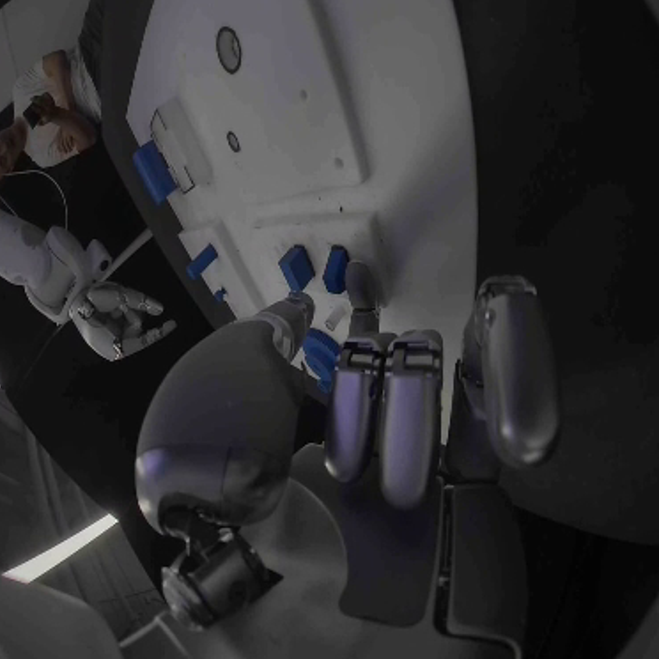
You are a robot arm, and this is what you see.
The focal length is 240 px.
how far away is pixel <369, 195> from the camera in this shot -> Depth: 4.4 inches.
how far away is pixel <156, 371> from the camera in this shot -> Depth: 43.9 inches.
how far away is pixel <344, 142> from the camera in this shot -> Depth: 3.6 inches.
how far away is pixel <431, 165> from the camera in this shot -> Depth: 3.3 inches.
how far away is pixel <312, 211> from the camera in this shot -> Depth: 5.5 inches.
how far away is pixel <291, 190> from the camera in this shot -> Depth: 5.1 inches.
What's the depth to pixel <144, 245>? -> Pixel <144, 245> sits about 43.3 inches away.
